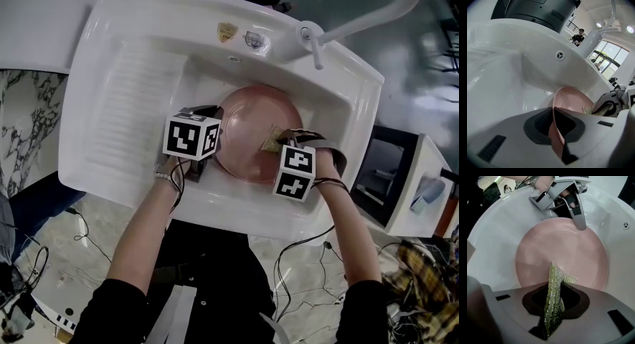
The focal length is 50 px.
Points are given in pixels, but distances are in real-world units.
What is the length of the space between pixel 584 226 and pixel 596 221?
11.9 cm

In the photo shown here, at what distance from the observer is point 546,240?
144 mm

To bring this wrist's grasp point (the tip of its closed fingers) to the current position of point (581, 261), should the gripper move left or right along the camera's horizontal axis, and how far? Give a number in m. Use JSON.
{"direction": "right", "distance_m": 0.087}

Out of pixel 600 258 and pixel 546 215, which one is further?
pixel 546 215

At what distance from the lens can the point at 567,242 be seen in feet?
0.471

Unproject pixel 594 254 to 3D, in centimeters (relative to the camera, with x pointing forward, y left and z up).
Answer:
(12.4, -14.2, 1.8)

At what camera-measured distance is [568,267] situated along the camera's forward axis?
0.454 ft

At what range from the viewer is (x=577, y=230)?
5.21 inches

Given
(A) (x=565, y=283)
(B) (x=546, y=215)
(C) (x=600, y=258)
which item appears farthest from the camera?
(B) (x=546, y=215)

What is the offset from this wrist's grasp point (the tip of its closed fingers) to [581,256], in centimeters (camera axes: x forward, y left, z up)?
(2.7, -8.6, 5.9)

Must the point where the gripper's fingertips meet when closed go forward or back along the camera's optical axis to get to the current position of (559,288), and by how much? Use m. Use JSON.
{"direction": "back", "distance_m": 0.021}

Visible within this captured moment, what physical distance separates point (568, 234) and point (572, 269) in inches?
4.43

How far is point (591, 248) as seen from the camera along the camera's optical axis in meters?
0.129

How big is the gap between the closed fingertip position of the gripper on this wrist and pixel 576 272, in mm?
75

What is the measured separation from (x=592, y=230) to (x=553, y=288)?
0.247 metres

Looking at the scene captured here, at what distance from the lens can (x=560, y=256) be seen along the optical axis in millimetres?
142

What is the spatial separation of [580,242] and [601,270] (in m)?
0.112

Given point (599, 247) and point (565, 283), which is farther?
point (599, 247)

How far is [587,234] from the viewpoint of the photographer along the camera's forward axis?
0.410 feet

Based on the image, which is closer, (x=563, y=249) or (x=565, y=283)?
(x=565, y=283)

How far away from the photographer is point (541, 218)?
143 millimetres

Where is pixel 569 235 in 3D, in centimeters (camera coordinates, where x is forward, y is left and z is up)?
(14.2, -6.0, 8.1)

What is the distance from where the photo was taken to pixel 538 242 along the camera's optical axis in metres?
0.143

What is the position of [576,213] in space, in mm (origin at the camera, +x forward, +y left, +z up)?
(82, -59, 113)

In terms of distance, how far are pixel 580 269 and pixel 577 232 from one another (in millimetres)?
122

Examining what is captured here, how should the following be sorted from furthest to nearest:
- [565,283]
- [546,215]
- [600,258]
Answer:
[546,215] → [600,258] → [565,283]

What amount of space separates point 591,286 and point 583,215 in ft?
0.653
